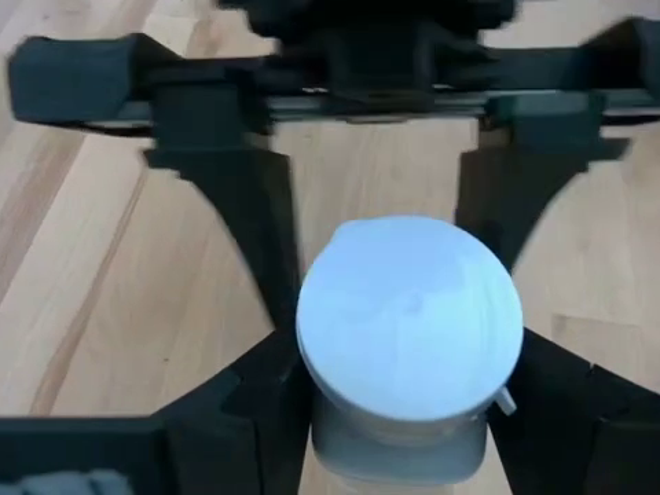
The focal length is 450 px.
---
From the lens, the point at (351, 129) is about 27.9 centimetres away.
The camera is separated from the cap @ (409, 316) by 7.5 centimetres.
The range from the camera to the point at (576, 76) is 11.6 centimetres.
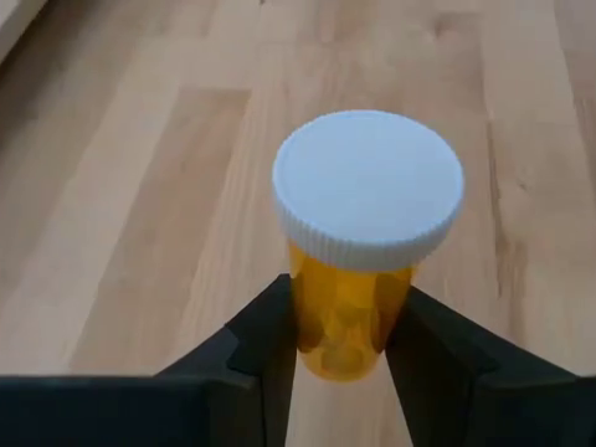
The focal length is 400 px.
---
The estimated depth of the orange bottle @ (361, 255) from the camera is 5.0 centimetres.
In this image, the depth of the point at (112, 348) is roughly 18.3 centimetres.
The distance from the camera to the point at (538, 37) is 24.9 centimetres.
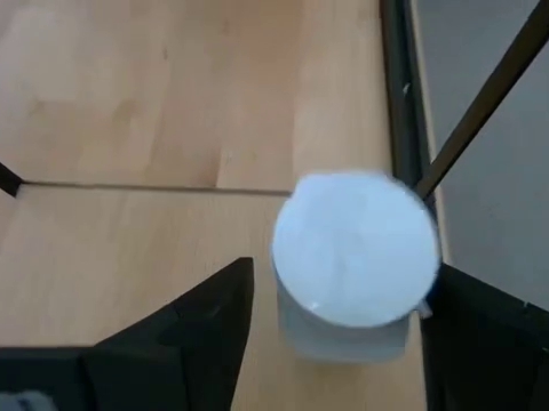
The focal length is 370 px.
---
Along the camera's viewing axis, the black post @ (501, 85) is 10.0 centimetres out.
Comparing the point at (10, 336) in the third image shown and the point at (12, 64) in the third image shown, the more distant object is the point at (12, 64) in the third image shown.
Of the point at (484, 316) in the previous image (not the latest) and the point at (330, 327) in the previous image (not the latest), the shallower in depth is the point at (330, 327) in the previous image (not the latest).
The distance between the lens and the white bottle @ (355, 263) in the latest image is 8.0 centimetres.
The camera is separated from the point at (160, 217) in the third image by 18.0 centimetres.
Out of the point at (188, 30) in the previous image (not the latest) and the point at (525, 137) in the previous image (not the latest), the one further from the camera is the point at (188, 30) in the previous image (not the latest).
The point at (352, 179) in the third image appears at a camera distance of 9.0 centimetres.
